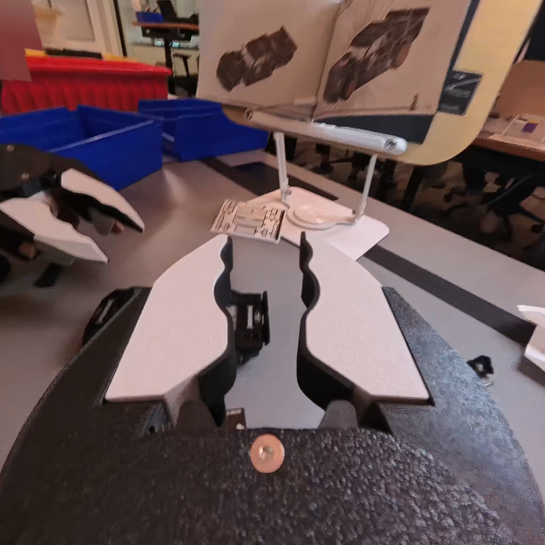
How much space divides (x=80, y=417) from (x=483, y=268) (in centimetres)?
49.6

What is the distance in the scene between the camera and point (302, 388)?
8.0 centimetres

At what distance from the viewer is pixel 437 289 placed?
36.7cm

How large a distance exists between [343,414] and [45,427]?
0.060 metres

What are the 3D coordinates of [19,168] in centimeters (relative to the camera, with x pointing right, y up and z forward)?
(-22.8, 9.5, 24.5)

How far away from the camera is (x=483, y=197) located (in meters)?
2.027

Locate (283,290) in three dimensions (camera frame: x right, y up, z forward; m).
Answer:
(0.014, -0.020, 0.340)

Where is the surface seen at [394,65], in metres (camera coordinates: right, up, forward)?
(0.096, 0.163, 0.213)

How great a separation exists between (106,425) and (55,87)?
2.868 feet

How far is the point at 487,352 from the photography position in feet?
0.978

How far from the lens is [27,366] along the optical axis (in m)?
0.240

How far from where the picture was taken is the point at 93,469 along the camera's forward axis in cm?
4.9

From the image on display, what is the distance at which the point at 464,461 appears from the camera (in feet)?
0.180

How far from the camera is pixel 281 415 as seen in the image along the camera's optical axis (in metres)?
0.230

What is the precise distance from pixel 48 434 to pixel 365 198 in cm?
44.7

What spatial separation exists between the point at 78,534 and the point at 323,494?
3.6 centimetres

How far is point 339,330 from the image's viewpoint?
80 mm

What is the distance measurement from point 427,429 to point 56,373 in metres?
0.280
